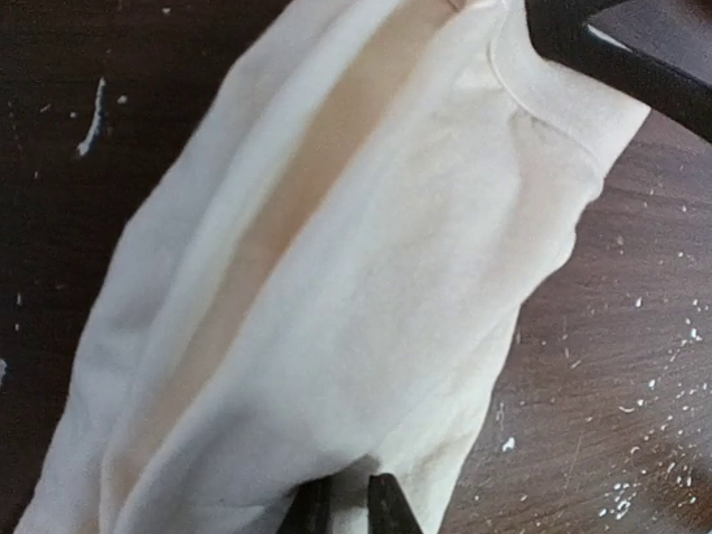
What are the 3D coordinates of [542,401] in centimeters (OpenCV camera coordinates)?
(5.8, 4.2, 12.4)

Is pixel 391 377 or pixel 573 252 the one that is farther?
pixel 573 252

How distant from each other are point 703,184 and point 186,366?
21.3 cm

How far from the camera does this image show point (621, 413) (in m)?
0.144

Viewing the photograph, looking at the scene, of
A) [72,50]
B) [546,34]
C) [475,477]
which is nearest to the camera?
[72,50]

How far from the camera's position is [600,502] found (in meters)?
0.149

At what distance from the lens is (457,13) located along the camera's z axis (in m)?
0.085

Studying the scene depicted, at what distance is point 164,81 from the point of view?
0.250ft

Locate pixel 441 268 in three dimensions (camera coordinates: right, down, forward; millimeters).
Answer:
(18, 0, 89)

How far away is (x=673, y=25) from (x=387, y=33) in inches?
6.25

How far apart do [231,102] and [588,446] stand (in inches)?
6.28

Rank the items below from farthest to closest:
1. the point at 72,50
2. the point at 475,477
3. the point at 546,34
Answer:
the point at 475,477 > the point at 546,34 > the point at 72,50

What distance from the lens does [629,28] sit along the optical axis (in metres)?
0.126

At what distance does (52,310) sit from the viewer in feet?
0.239

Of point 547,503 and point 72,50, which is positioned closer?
point 72,50

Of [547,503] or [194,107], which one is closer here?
[194,107]

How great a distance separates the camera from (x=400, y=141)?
0.083m

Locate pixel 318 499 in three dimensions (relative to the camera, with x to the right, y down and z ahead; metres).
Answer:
(-0.007, 0.046, 0.078)

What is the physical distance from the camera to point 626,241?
0.132 meters

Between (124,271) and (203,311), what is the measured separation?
17 millimetres

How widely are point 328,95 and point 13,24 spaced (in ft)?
0.230

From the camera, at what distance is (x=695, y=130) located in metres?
0.077
